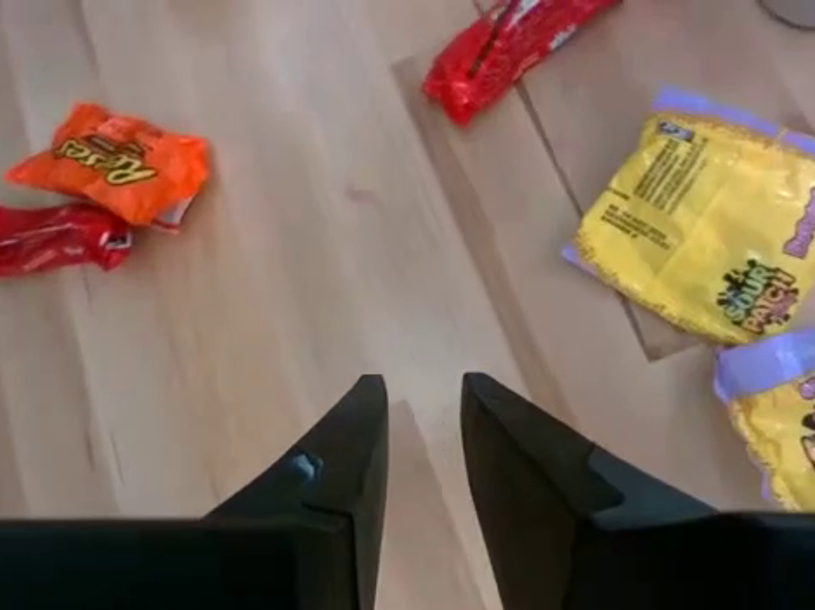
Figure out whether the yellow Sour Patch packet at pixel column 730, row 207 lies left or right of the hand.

right

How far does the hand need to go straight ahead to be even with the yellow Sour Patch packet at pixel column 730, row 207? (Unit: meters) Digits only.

0.093

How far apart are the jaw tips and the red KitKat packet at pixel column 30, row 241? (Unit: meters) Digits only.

0.225

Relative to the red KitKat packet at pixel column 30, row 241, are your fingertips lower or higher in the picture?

lower

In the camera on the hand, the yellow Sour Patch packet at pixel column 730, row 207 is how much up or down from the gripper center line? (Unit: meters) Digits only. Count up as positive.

0.021

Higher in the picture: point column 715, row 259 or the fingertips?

point column 715, row 259

